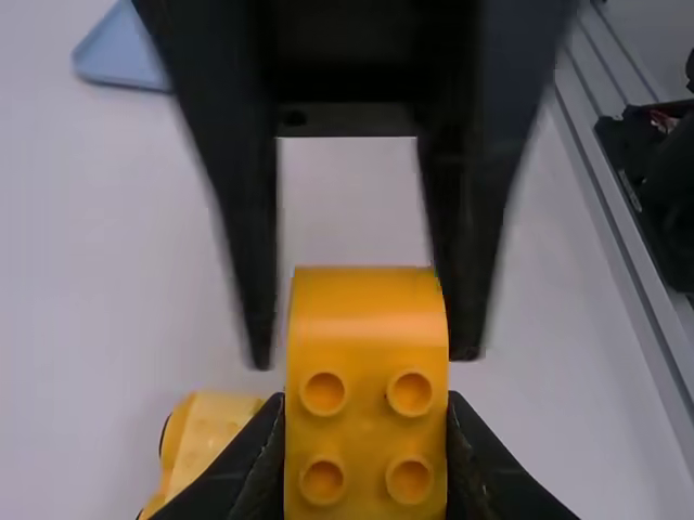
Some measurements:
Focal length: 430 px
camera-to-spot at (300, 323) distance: 9 centimetres
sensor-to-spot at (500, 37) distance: 8 centimetres
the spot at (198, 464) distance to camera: 20 centimetres
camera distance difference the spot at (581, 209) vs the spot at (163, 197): 5 centimetres
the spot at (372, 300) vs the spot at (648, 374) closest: the spot at (372, 300)
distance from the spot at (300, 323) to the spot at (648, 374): 33 centimetres
